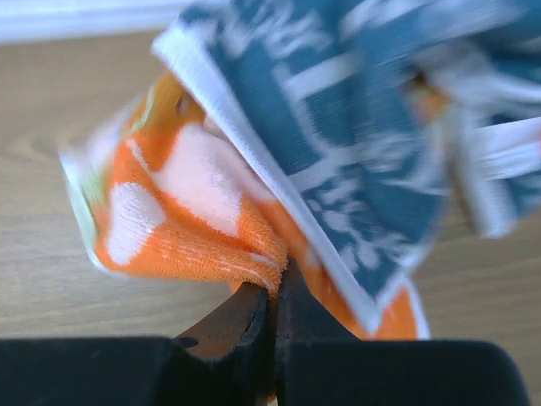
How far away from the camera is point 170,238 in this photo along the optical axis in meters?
0.133

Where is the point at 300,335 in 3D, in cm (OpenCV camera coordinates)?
(0.6, 2.6, 7.7)

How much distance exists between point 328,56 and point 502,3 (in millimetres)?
83

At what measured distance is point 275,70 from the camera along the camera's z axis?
6.84 inches

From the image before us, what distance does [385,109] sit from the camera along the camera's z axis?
0.179 m

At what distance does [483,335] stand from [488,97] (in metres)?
0.135

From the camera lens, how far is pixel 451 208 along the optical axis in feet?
0.731

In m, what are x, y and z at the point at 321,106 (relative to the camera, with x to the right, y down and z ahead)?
(0.023, -0.043, 0.177)

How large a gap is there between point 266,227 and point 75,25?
6.79 inches

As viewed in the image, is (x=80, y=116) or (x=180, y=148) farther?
(x=80, y=116)

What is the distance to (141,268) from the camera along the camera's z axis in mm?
136

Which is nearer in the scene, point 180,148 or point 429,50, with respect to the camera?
point 180,148

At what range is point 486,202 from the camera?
0.213 metres

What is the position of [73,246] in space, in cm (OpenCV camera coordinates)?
(-10.8, 2.4, 22.2)

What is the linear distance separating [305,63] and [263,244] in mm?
91

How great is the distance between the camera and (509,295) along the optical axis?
223 millimetres

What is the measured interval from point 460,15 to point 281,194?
0.396 ft

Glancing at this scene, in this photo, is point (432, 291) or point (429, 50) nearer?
point (429, 50)

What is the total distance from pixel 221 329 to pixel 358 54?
146 millimetres

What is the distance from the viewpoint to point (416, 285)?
222 mm

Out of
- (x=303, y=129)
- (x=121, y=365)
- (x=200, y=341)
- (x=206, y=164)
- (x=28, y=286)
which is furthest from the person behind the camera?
(x=28, y=286)

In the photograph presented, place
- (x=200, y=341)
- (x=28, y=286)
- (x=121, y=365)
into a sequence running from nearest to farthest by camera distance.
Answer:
(x=121, y=365), (x=200, y=341), (x=28, y=286)

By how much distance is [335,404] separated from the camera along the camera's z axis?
30mm
